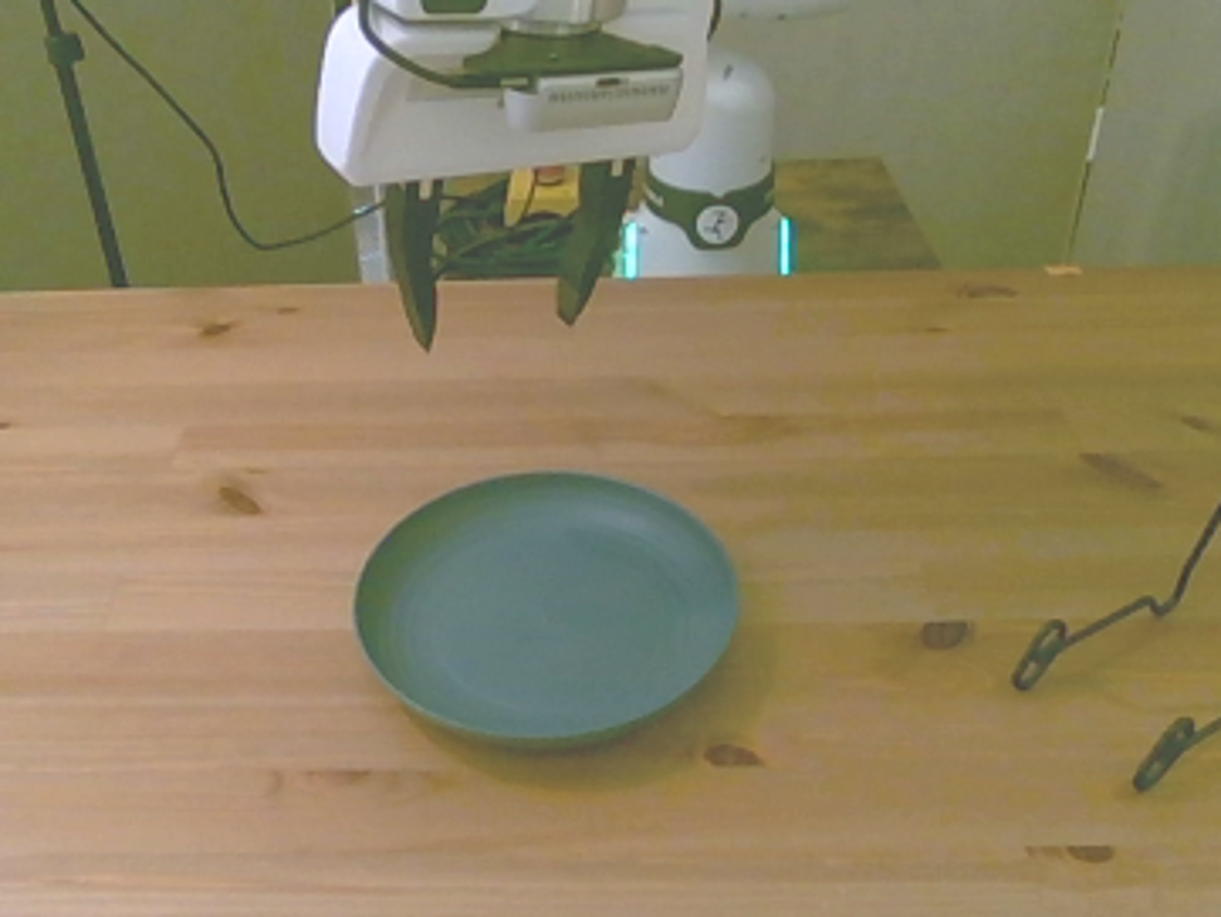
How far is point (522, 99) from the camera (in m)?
0.621
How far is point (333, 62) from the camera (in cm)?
58.7
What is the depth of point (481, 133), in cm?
62.0
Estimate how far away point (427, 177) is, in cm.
62.7
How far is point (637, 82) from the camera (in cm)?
64.7
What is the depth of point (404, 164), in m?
0.609
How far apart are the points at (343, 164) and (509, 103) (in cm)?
8.4
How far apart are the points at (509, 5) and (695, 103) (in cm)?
13.7
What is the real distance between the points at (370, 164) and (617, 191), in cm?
14.4
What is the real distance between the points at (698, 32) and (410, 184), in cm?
16.1
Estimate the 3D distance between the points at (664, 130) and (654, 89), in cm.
2.4
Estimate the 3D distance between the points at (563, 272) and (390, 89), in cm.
16.4
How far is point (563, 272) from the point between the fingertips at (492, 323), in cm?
4.7
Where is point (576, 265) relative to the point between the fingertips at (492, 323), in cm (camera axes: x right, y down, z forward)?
4.4, -3.0, -0.7
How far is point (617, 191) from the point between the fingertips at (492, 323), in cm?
9.5
